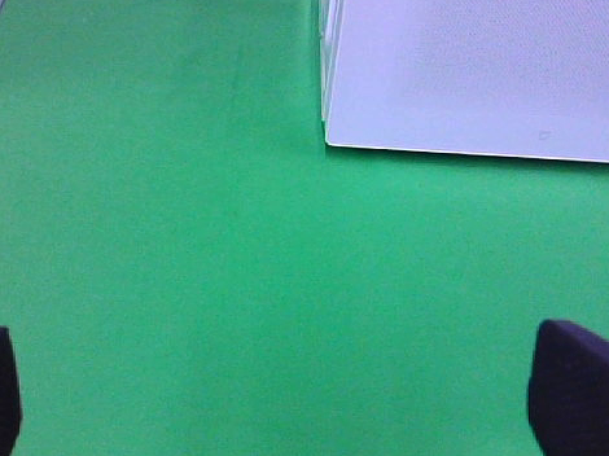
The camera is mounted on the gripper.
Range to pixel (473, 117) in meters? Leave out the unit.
0.511
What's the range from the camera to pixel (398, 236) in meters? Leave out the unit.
0.487
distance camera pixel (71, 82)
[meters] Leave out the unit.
0.603
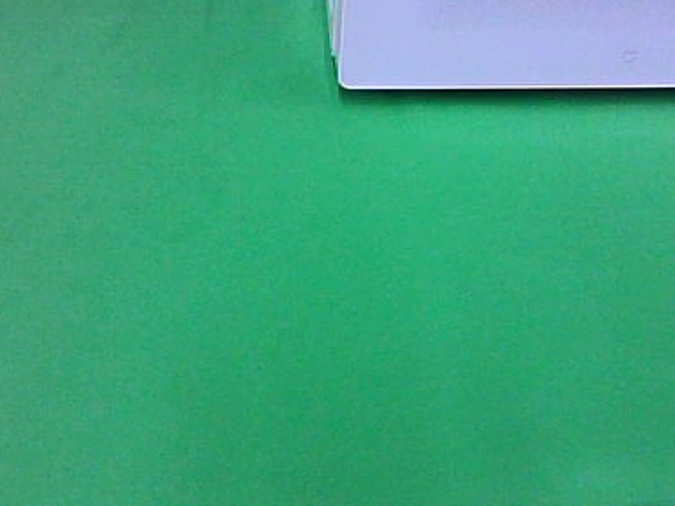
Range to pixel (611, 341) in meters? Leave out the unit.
0.434
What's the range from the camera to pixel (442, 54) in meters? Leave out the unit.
0.508
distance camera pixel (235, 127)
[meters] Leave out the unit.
0.522
